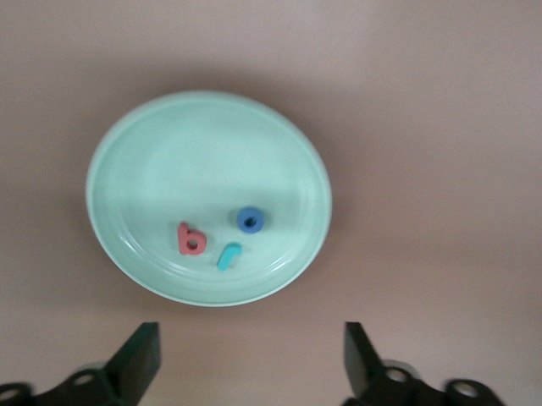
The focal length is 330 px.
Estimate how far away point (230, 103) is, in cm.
25.1
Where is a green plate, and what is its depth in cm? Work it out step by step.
Location: (195, 156)
Edge pixels: (86, 198), (330, 198)
Size in the image = 330 - 86 = 244 px
Physical size ≈ 19.8 cm
Distance from the camera = focal length * physical size / size in the image = 330 * 19.8 / 244 = 26.8 cm
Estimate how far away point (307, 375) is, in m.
0.426
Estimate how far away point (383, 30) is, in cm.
24.8
